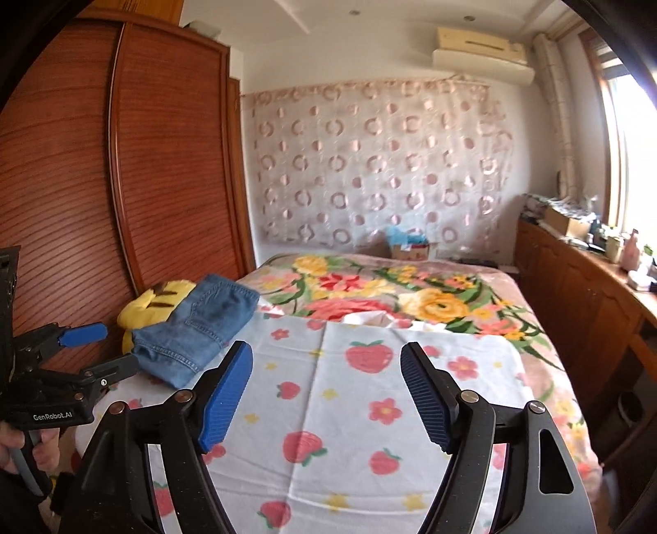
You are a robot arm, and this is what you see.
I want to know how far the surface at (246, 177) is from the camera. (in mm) It's 2147 mm away.
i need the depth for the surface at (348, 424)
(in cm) 28.2 cm or so.
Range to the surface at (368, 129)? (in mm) Estimated at 1759 mm.
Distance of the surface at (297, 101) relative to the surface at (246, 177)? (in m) Somewhere around 0.840 m.
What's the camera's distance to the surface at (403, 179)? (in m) 1.885 m or so.
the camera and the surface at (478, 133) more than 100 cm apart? Yes.
